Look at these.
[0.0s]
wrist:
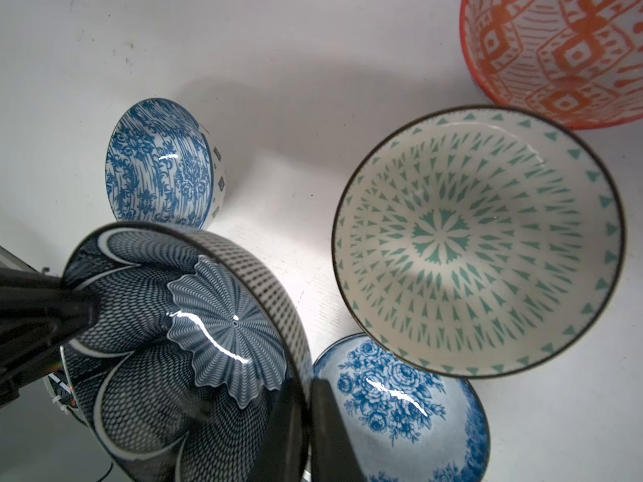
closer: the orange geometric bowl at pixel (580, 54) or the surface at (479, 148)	The surface at (479, 148)
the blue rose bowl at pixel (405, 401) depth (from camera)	22.4 centimetres
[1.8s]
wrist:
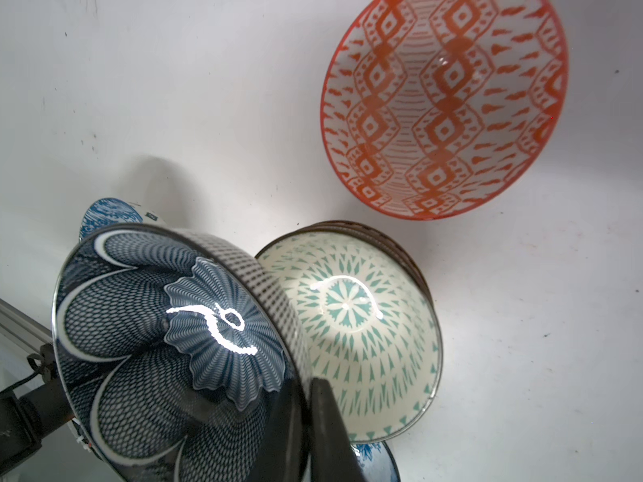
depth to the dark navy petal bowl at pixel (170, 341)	13.1 centimetres
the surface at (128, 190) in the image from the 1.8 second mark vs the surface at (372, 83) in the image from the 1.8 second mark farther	The surface at (128, 190) in the image from the 1.8 second mark
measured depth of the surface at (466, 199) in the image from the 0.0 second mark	16.2 centimetres
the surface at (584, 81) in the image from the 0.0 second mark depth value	17.4 centimetres
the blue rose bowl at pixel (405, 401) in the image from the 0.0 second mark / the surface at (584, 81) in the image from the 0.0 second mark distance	23.2 centimetres
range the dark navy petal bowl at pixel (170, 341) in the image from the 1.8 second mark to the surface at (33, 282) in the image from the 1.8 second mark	44.7 centimetres
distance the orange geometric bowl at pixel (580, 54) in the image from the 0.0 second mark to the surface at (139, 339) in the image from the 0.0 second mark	28.9 centimetres
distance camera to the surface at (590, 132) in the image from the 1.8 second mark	17.6 centimetres
